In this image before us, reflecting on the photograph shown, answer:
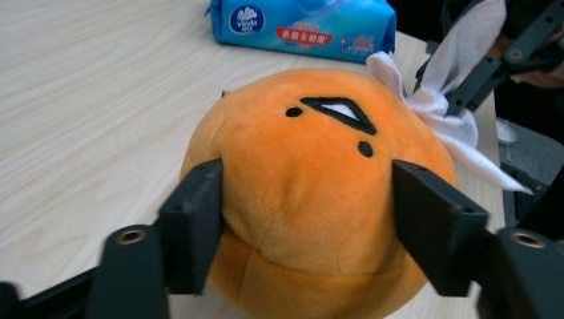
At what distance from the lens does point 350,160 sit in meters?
0.092

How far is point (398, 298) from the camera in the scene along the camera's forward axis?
0.090 m

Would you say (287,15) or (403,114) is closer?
(403,114)

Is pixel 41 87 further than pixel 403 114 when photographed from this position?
Yes

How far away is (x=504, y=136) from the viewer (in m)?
1.368

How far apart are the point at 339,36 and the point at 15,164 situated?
0.974 feet

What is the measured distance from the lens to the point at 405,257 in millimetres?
89

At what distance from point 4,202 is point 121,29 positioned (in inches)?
8.42

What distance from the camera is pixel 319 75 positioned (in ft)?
0.381

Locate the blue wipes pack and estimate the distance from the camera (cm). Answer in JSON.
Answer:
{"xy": [302, 23], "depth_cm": 29.9}

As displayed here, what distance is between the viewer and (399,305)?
0.093 meters

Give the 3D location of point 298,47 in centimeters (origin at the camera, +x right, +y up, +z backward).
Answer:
(1.8, 12.4, -31.6)

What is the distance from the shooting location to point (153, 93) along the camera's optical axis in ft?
0.801

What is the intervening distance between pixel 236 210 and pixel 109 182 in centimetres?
13.4

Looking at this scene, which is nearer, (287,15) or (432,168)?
(432,168)

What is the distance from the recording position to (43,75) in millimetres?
236

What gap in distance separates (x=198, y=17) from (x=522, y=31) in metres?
0.318

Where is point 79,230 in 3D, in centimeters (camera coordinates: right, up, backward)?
(-11.2, -3.9, -15.9)
